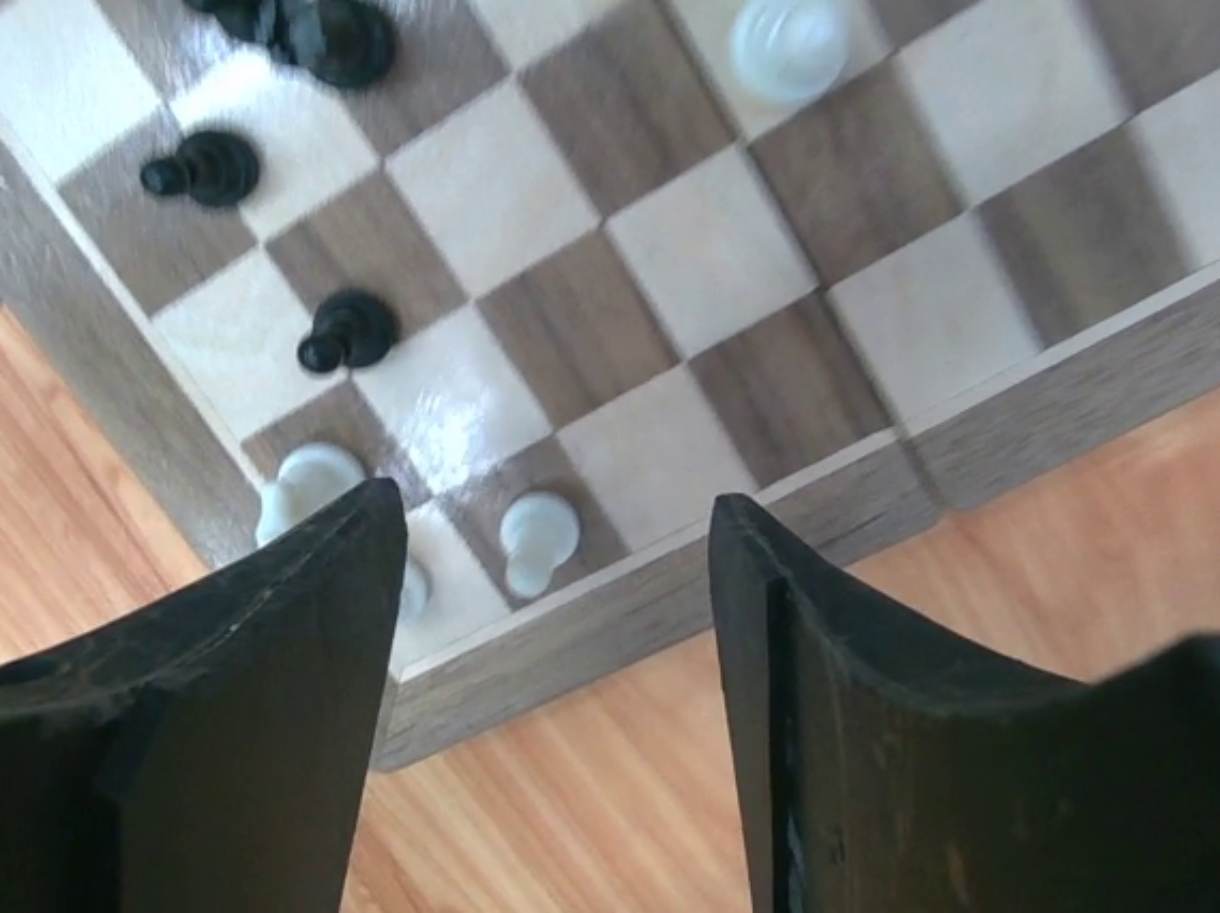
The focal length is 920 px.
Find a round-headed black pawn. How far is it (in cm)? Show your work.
Position in the image: (348, 339)
Edges: (339, 291), (352, 367)
Size in pixels = √((352 - 339)² + (367 - 291)²) = 77 px
Real size ≈ 1.5 cm
Depth = focal length · real size / size in pixels = 920 · 1.5 / 77 = 17.9 cm
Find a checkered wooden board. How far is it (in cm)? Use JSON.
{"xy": [715, 281], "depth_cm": 17.2}
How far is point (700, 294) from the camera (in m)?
0.17
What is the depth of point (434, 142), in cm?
16.9
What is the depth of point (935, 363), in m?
0.17
